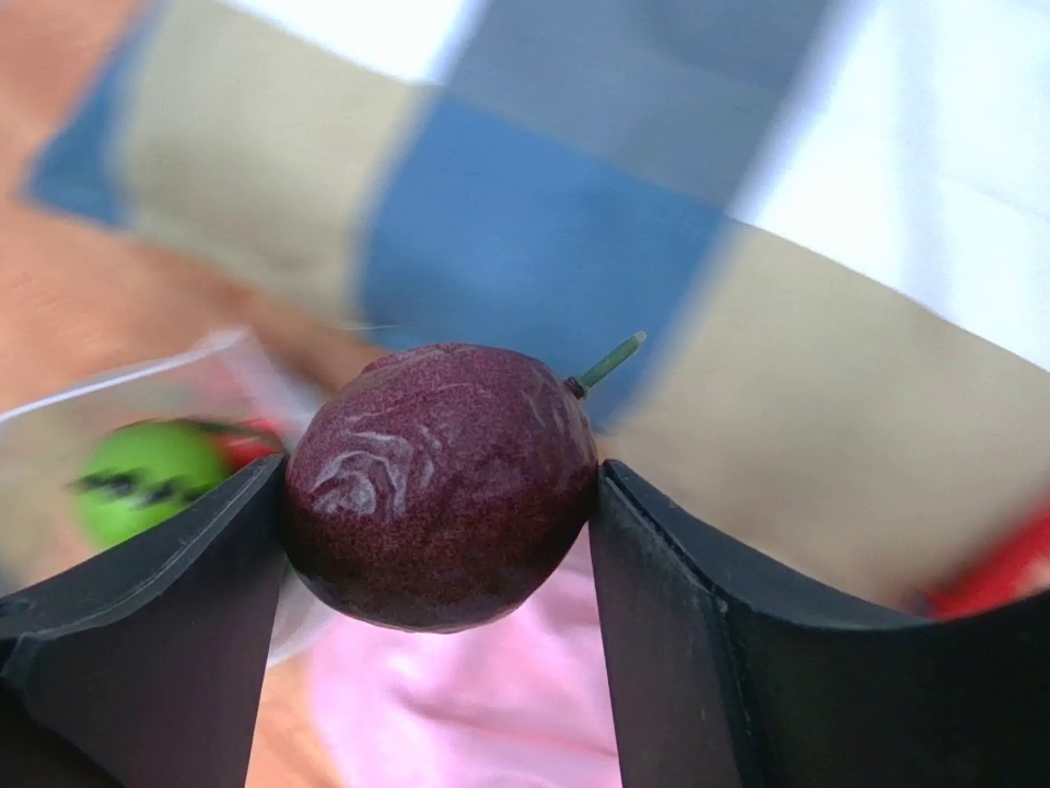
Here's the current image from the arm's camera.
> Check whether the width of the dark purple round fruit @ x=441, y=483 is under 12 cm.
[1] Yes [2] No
1
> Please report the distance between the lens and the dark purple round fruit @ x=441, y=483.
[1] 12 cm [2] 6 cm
1
